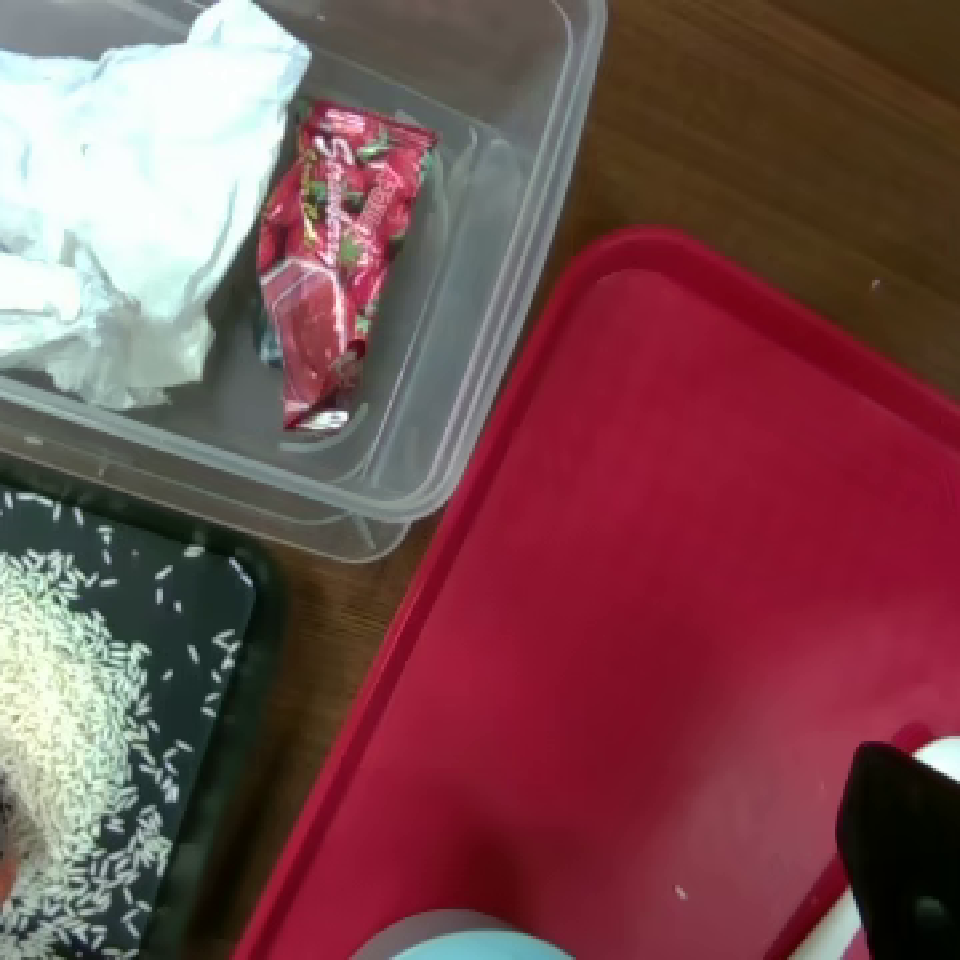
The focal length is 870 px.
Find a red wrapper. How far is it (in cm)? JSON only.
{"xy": [340, 204], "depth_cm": 32.5}
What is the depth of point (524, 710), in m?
0.352
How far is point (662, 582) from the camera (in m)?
0.370
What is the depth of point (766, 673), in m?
0.378
